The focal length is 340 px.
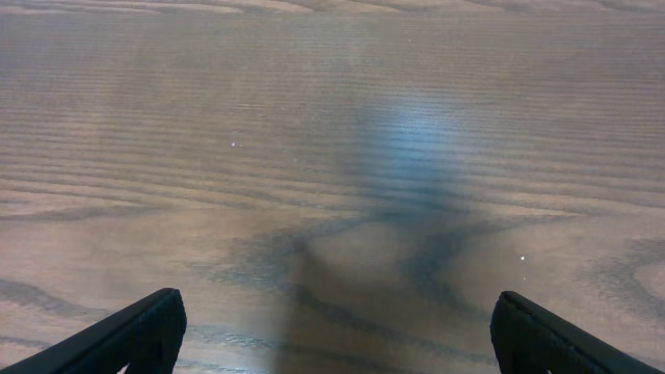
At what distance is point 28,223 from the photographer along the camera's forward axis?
21.5cm

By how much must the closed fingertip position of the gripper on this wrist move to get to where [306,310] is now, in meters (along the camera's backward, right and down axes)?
(-0.093, -0.015, 0.035)

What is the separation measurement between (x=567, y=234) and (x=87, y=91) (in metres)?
0.35

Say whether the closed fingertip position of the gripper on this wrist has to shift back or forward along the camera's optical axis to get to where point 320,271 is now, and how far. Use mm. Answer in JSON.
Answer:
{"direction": "forward", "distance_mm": 101}

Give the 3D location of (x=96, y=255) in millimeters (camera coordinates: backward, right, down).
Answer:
(-205, -147, 41)

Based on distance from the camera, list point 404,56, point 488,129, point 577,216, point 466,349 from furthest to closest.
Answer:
point 404,56 → point 488,129 → point 577,216 → point 466,349

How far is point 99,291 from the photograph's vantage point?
0.20 metres

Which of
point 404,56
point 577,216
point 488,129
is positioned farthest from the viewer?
point 404,56

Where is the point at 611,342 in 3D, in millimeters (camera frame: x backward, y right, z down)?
(-175, 145, 81)

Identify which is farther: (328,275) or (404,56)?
(404,56)

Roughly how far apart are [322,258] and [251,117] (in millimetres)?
113

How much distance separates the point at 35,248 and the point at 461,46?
0.33 metres

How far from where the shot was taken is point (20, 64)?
0.27m

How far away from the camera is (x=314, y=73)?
25.7 centimetres

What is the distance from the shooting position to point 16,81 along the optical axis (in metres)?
0.27

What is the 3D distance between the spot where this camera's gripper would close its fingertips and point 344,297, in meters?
0.10

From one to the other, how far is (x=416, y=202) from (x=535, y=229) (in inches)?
2.84

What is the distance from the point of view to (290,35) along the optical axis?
0.27 m

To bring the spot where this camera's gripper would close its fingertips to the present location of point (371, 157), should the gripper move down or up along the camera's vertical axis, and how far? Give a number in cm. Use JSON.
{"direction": "up", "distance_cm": 5.4}

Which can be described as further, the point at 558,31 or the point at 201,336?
the point at 558,31

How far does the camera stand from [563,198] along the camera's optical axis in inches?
8.18

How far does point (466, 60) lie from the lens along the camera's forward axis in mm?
256

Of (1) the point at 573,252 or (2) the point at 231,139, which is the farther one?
(2) the point at 231,139

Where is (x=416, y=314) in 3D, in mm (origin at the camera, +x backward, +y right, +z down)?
(-185, 45, 69)

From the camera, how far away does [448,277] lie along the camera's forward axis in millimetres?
192

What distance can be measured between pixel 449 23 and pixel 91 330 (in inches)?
11.75

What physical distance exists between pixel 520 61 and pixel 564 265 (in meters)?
0.15
